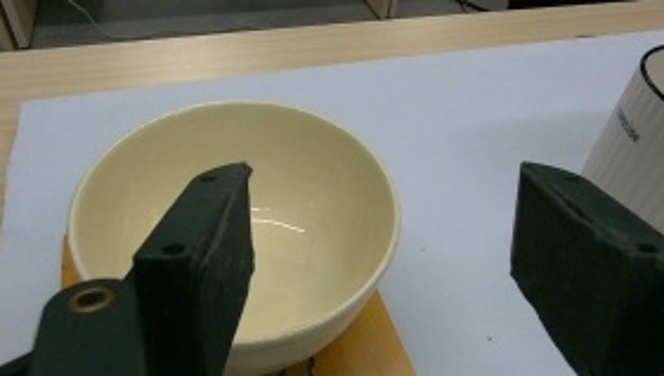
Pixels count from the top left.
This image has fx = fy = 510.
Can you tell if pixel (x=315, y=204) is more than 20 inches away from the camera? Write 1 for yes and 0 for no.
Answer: 0
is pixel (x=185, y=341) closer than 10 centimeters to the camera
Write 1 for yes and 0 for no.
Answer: 1
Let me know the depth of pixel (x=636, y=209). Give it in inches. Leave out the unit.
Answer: 9.6
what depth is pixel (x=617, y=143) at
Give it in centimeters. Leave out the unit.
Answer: 24.7
